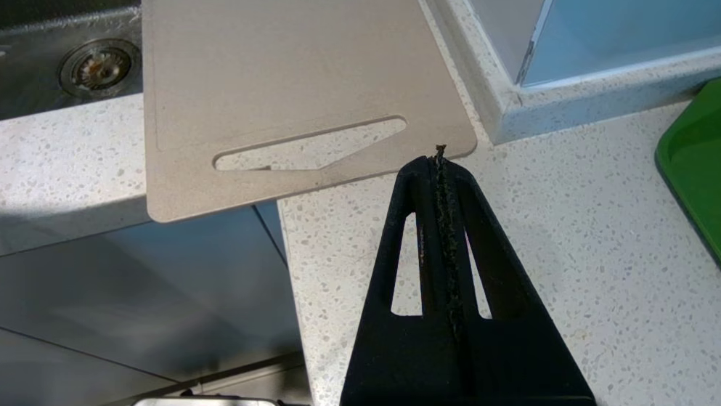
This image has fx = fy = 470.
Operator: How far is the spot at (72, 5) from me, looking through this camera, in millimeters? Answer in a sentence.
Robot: The camera depth at the spot at (72, 5) is 738 millimeters.
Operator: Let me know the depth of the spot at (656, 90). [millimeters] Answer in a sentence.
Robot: The image puts the spot at (656, 90) at a depth of 336 millimeters.
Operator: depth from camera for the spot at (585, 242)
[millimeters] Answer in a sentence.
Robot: Relative to the camera, the spot at (585, 242) sits at a depth of 310 millimeters.
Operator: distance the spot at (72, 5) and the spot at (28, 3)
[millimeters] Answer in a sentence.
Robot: Taking depth into account, the spot at (72, 5) and the spot at (28, 3) are 56 millimeters apart.
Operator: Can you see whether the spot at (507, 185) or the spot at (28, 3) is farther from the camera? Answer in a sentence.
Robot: Looking at the spot at (507, 185) and the spot at (28, 3), the one further back is the spot at (28, 3).
